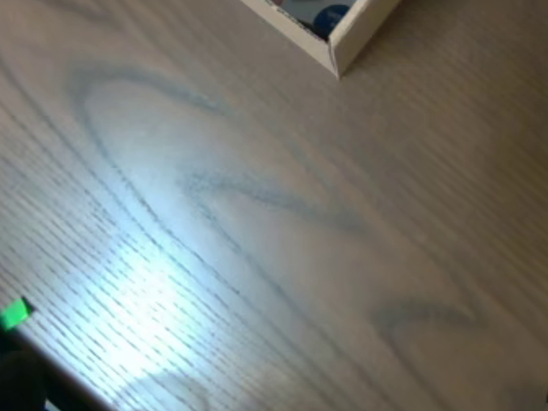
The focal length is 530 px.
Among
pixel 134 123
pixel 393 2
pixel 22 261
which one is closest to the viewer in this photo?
pixel 393 2

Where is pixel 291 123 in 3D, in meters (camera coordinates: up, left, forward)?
(0.048, -0.010, 0.311)

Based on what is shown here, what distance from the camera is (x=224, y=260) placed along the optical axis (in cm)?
32.6

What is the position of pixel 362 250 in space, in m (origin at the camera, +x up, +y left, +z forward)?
(-0.027, -0.053, 0.313)

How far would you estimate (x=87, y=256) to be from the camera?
339 mm

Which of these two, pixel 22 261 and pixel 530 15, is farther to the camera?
pixel 22 261

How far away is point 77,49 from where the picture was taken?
1.066ft

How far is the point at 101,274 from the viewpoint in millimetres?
339

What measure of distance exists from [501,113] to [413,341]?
142 millimetres

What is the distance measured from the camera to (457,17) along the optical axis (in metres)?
0.290

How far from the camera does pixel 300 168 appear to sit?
0.313 metres

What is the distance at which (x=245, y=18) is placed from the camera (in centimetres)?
30.8

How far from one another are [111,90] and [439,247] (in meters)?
0.218

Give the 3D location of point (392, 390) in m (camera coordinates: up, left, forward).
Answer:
(-0.112, -0.072, 0.320)

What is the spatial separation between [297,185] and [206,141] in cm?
6.1

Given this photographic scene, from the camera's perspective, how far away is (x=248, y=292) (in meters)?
0.326

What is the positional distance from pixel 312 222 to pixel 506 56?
0.472 ft

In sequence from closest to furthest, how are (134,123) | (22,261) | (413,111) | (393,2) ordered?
1. (393,2)
2. (413,111)
3. (134,123)
4. (22,261)

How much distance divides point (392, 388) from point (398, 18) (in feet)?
0.716

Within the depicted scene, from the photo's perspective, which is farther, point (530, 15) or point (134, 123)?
point (134, 123)

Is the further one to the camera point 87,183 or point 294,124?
point 87,183

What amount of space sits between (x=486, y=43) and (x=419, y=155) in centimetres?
7.2

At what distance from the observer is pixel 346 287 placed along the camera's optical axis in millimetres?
317
